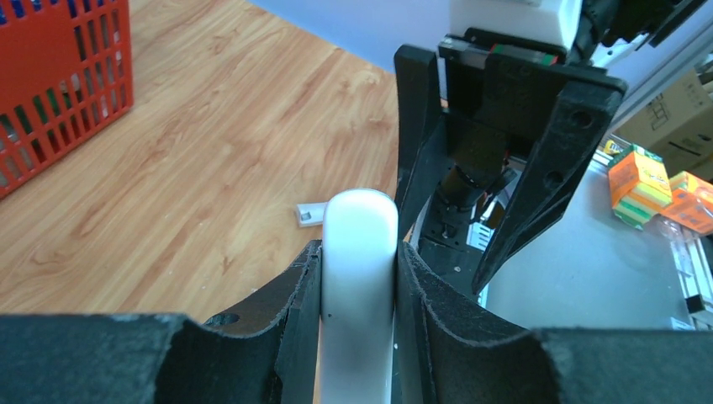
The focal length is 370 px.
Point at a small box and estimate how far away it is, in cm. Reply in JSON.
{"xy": [640, 188], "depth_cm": 68.9}
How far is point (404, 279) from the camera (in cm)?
10.7
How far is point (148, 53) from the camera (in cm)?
57.4
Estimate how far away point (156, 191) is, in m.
0.455
